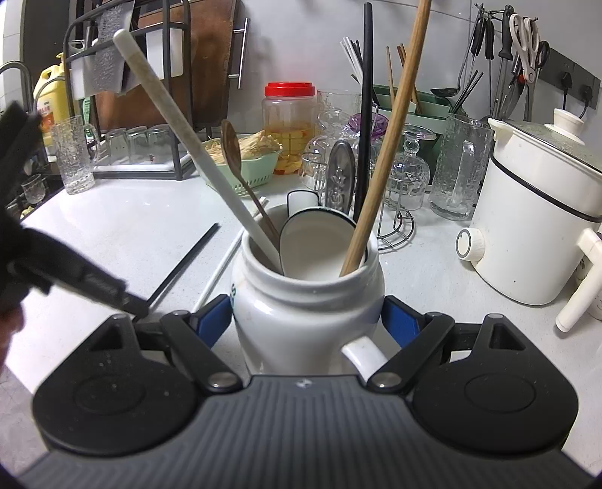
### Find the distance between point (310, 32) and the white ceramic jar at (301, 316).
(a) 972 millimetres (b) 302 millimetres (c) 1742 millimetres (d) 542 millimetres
d

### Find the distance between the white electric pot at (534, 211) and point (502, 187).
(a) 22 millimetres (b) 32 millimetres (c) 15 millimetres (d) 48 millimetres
d

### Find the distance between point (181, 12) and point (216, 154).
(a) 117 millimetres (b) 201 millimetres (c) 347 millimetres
c

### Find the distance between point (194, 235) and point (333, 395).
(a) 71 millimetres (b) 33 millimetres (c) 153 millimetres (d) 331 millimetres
d

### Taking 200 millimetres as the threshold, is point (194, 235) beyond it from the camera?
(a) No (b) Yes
b

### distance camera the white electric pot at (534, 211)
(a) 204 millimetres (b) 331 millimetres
a

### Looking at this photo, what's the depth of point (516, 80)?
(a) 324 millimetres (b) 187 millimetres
a

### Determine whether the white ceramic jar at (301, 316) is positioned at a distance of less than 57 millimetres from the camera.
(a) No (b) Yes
a

